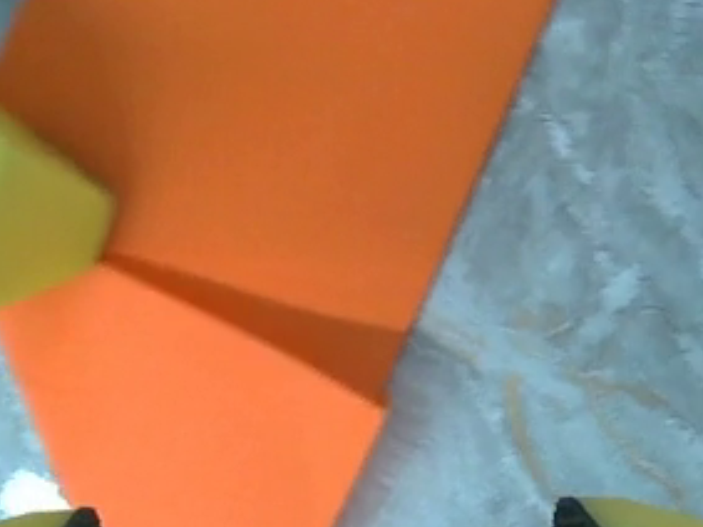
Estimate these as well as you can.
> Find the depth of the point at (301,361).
about 7.6 in
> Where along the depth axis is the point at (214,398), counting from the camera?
about 7.6 in
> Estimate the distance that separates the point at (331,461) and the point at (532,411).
about 1.6 in
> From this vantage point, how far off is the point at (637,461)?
about 7.3 in
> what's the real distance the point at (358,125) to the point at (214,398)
about 2.4 in
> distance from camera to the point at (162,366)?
about 7.6 in
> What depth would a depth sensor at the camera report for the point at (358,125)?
about 7.6 in
